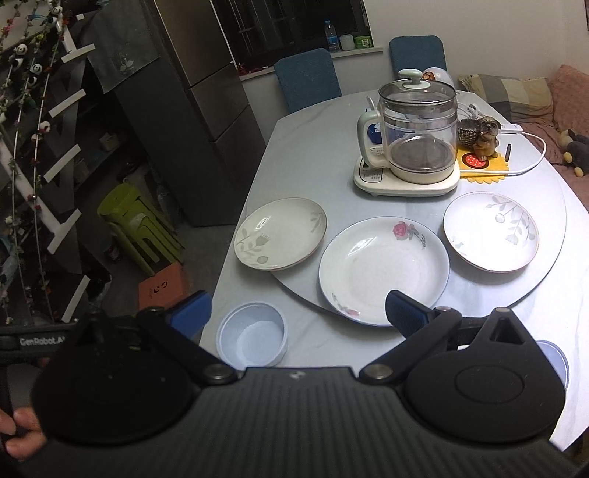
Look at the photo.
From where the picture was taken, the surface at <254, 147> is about 1.88 meters away.
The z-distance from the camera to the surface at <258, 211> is 0.59 meters.
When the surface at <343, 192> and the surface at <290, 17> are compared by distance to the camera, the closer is the surface at <343, 192>.
